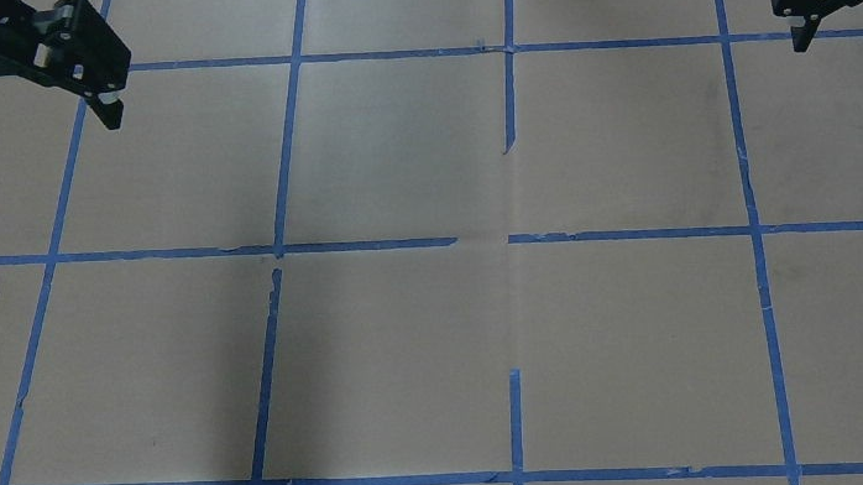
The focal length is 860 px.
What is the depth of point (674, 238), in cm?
87.3
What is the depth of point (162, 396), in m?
0.836
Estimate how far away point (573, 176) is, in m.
0.909
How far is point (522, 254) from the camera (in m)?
0.873
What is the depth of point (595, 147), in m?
0.923
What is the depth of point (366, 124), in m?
0.951
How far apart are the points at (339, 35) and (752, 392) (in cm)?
60.0
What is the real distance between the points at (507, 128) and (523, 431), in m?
0.333
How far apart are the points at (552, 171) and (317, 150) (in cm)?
25.8
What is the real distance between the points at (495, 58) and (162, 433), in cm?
52.8
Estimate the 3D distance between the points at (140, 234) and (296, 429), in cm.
27.9
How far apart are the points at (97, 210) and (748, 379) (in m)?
0.695
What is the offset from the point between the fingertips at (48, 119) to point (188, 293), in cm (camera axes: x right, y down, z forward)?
-0.7, 13.2, 28.9
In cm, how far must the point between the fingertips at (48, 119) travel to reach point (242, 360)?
32.7
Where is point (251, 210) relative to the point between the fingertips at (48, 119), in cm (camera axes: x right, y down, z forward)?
4.7, 4.7, 32.5
